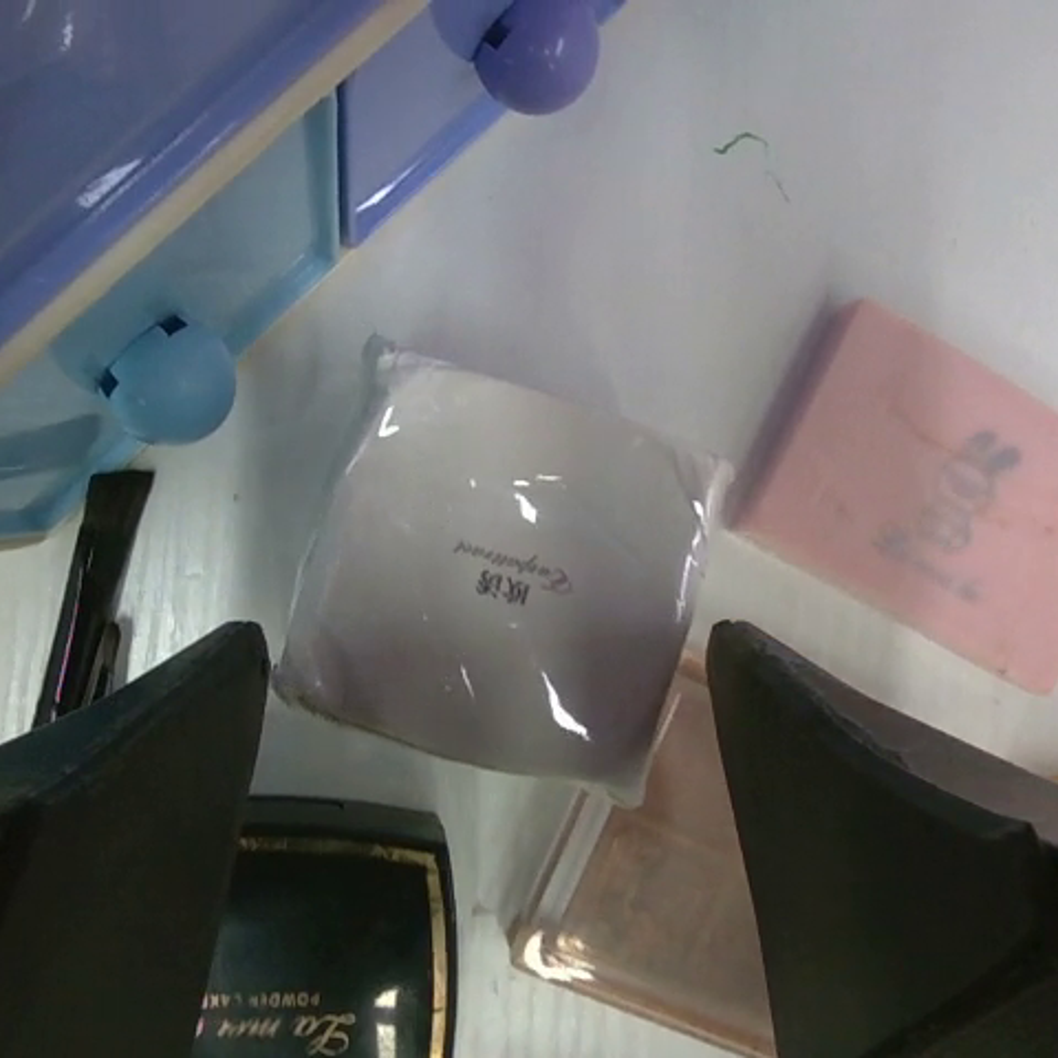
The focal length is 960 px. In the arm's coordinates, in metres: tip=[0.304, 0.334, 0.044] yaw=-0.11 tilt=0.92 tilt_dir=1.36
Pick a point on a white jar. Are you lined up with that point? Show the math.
White jar: pixel (499, 574)
Where the gripper would land, going straight down: (483, 639)
Error right in the image ~ 0.001 m
Error up in the image ~ 0.010 m
Image right, in the arm's axes = (cos(yaw), sin(yaw)) = (cos(-0.11), sin(-0.11)) = (0.994, -0.110)
Image up, in the arm's axes = (-sin(yaw), cos(yaw)) = (0.110, 0.994)
Move = error right * image right + error up * image up = 0.001 * (0.994, -0.110) + 0.010 * (0.110, 0.994) = (0.002, 0.010) m
Target = tip + move = (0.304, 0.334) + (0.002, 0.010) = (0.306, 0.344) m
Length of the move = sqrt(0.002**2 + 0.010**2) = 0.010 m
Lined up (within 0.02 m)? 0.010 < 0.02, so yes
